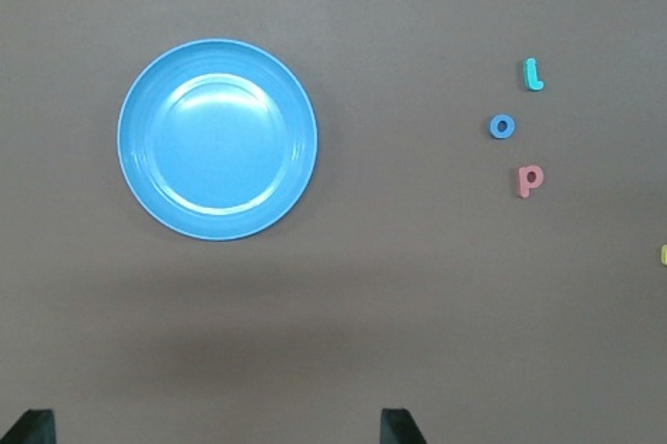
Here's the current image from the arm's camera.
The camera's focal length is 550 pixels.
breadth of the blue plate: 19.9 centimetres
the blue plate distance to camera: 56.1 centimetres
